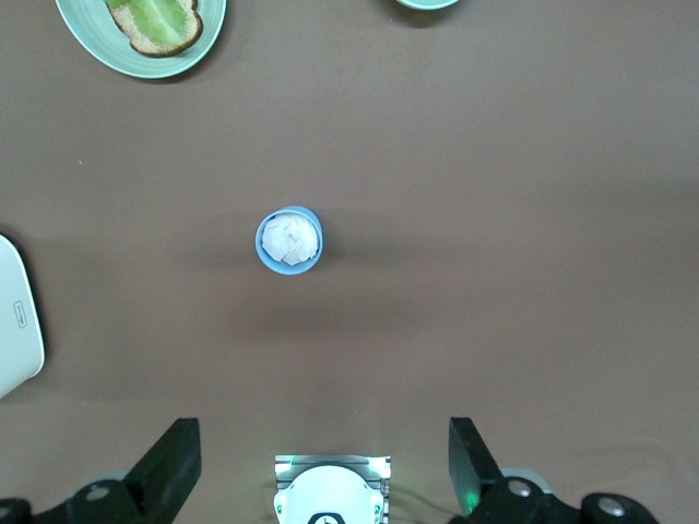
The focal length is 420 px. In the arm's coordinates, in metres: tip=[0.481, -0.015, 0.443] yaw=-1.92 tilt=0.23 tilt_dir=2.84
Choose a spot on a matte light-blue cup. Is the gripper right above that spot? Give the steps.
Matte light-blue cup: pixel (282, 268)
Going straight down, the gripper lands at: (341, 210)
Gap right in the picture ≈ -0.073 m
Gap up in the picture ≈ -0.052 m
Picture right, in the arm's axes = (cos(yaw), sin(yaw)) = (cos(-1.92), sin(-1.92)) = (-0.342, -0.940)
Picture up, in the arm's axes = (-sin(yaw), cos(yaw)) = (0.940, -0.342)
Move = gap right × picture right + gap up × picture up = -0.073 × (-0.342, -0.940) + (-0.052) × (0.940, -0.342) = (-0.024, 0.086) m
New position = tip + move = (0.481, -0.015) + (-0.024, 0.086) = (0.457, 0.071) m
Length of the move = √((-0.024)² + 0.086²) = 0.089 m
Lined up (within 0.02 m)? 0.089 ≥ 0.02, so no
